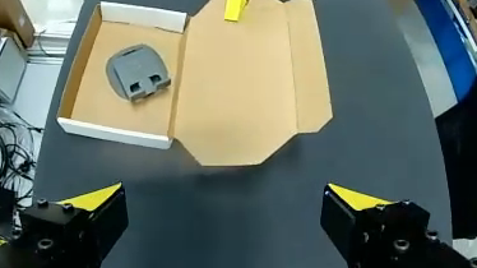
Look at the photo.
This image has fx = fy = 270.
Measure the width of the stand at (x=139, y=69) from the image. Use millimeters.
78 mm
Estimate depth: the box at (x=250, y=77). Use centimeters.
31.4 cm
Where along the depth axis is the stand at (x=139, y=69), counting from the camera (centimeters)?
35.5 cm
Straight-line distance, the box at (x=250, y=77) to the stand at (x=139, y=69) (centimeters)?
15.4 cm
